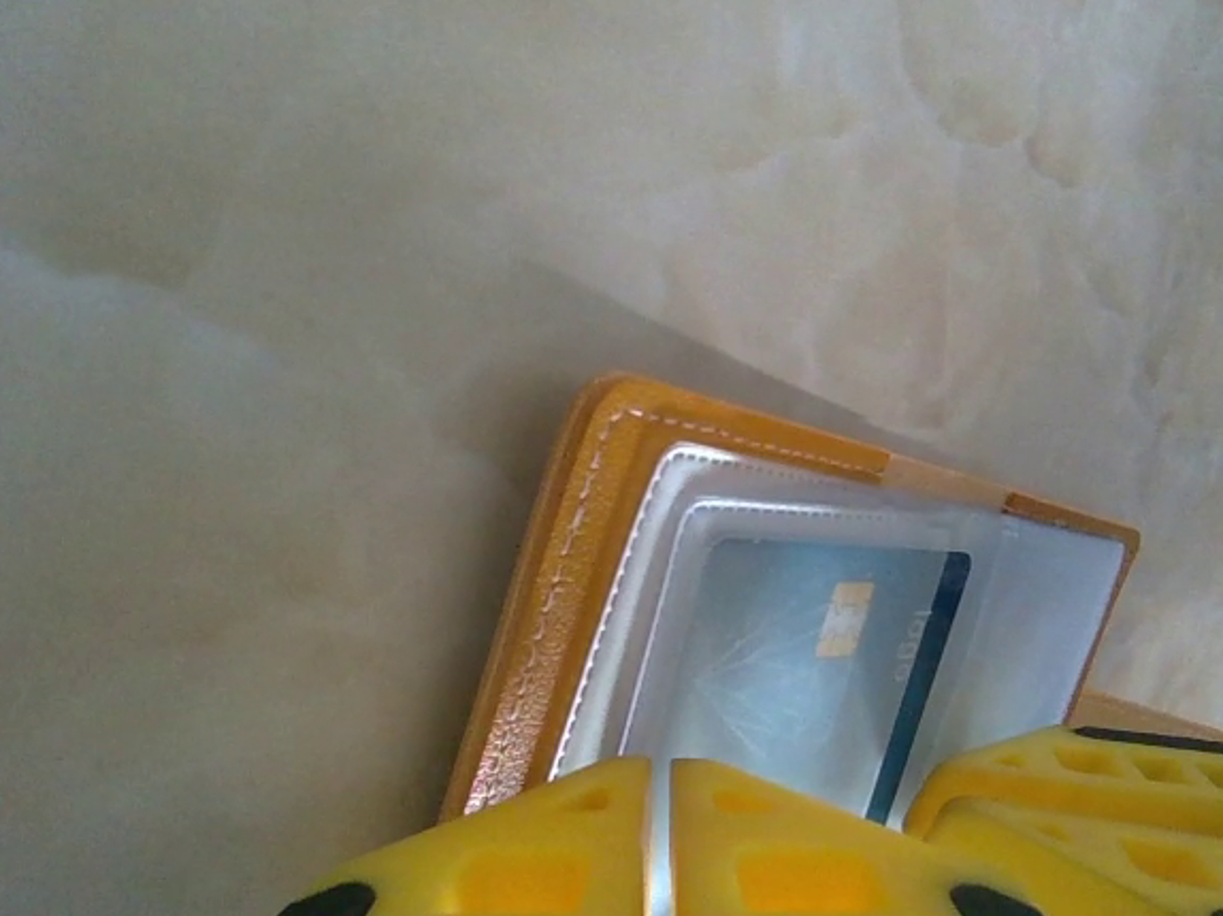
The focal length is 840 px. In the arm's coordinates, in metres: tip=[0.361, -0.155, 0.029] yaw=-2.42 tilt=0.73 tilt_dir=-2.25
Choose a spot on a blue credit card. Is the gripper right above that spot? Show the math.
Blue credit card: pixel (808, 657)
Spot straight below the gripper: (585, 739)
Error right in the image ≈ 0.029 m
Error up in the image ≈ 0.005 m
Image right, in the arm's axes = (cos(yaw), sin(yaw)) = (cos(-2.42), sin(-2.42)) = (-0.751, -0.661)
Image up, in the arm's axes = (-sin(yaw), cos(yaw)) = (0.661, -0.751)
Move = error right × image right + error up × image up = 0.029 × (-0.751, -0.661) + 0.005 × (0.661, -0.751) = (-0.018, -0.023) m
Goal = tip + move = (0.361, -0.155) + (-0.018, -0.023) = (0.343, -0.178) m
Length of the move = √((-0.018)² + (-0.023)²) = 0.029 m
Lined up (within 0.02 m)? 0.029 ≥ 0.02, so no
